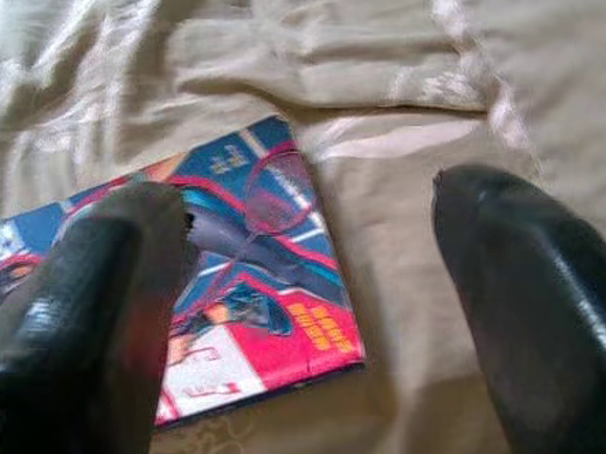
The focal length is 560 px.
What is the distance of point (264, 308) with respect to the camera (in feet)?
0.886

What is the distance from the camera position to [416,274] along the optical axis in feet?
0.893

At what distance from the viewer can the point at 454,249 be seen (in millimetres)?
95

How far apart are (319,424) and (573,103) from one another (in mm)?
182

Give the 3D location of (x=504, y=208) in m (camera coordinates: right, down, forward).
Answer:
(0.027, -0.002, 0.074)

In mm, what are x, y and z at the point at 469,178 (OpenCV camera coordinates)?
(27, -8, 89)

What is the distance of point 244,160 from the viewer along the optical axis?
0.307m

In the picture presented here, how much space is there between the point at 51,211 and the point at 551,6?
28.6 cm

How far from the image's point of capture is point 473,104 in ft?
0.962

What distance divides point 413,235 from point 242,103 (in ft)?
0.450

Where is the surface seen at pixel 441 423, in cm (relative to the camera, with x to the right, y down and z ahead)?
(6.7, 9.5, 25.9)

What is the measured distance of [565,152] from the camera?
0.736 feet

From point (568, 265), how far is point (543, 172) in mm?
190

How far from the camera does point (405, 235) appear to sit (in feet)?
0.921

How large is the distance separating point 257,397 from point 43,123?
0.237 m

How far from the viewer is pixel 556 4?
0.236 meters

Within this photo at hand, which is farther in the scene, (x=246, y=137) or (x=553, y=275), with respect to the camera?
(x=246, y=137)

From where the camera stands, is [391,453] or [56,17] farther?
[56,17]

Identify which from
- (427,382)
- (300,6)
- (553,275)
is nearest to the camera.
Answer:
(553,275)

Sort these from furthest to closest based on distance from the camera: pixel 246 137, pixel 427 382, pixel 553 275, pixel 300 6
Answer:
pixel 300 6 → pixel 246 137 → pixel 427 382 → pixel 553 275

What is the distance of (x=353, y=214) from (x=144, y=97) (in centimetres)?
16.2

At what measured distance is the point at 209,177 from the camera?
1.005 feet

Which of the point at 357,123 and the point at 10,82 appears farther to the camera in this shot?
the point at 10,82
